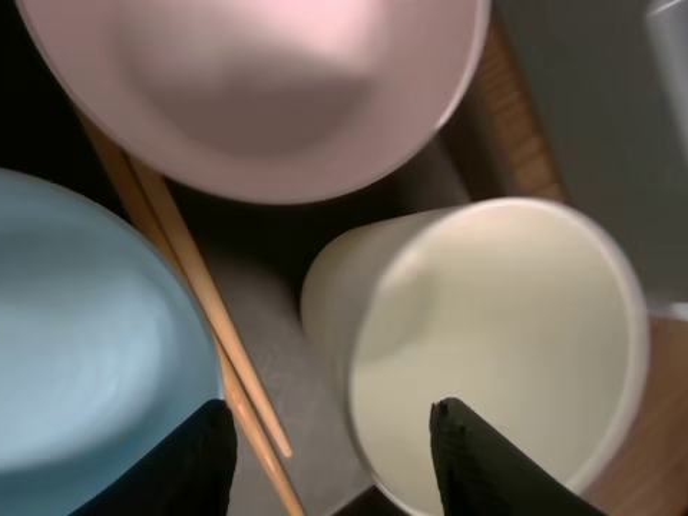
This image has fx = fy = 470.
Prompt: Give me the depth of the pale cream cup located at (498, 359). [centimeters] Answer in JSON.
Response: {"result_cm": 14.8}

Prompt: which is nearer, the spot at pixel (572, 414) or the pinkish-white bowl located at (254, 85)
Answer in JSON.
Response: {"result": "spot at pixel (572, 414)"}

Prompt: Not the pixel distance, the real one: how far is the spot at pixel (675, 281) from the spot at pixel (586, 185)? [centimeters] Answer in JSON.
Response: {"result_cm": 5.0}

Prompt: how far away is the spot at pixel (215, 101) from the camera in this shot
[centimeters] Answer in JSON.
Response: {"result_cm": 15.7}

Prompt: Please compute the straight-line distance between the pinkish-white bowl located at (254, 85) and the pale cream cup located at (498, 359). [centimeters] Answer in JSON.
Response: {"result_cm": 12.2}

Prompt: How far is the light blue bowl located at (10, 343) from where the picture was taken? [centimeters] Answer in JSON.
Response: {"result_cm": 14.1}

